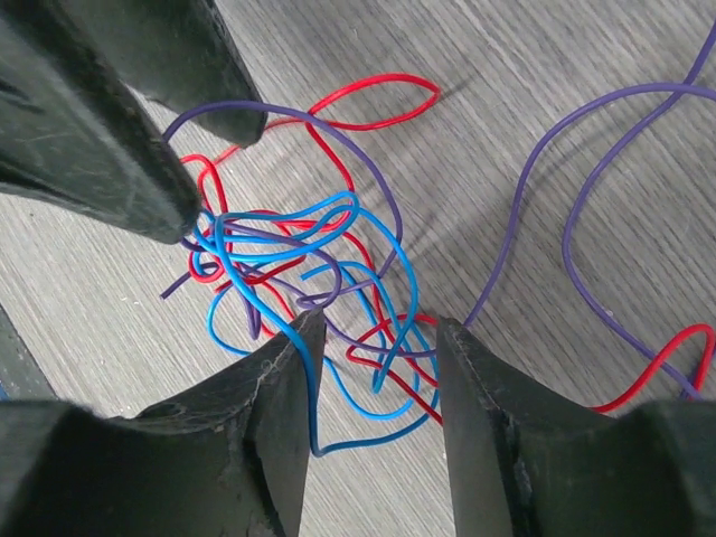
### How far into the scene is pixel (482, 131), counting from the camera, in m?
Around 0.145 m.

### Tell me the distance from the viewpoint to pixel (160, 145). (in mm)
Roughly 100 mm.

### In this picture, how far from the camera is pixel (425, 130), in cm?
Pixel (425, 130) sits about 15.4 cm away.

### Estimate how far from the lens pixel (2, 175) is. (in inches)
4.0 in or so.

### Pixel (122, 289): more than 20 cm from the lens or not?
Yes

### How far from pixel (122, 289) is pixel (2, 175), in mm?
That's roughly 168 mm.

